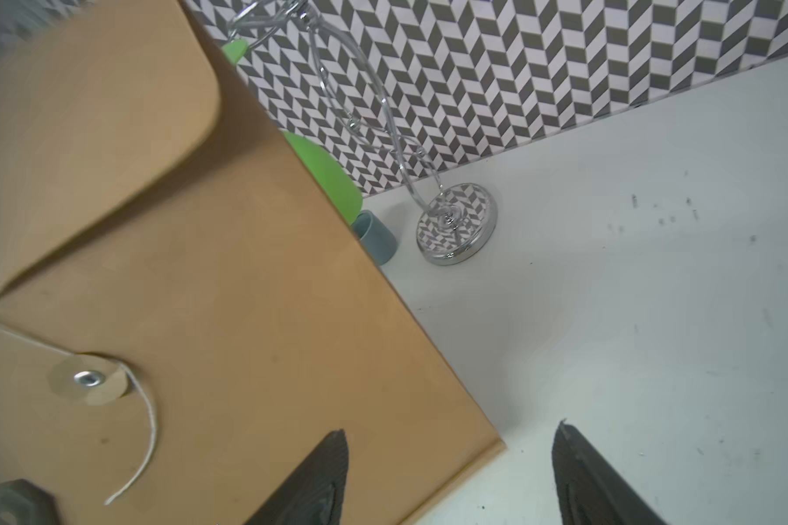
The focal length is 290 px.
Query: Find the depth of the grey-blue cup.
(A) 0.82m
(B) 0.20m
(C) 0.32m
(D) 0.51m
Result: D
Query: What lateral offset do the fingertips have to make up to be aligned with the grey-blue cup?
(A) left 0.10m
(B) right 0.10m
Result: A
